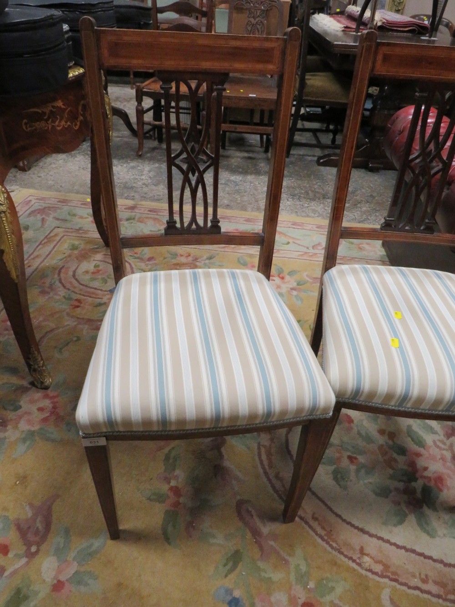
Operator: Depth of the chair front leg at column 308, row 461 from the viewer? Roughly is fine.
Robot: 124cm, roughly.
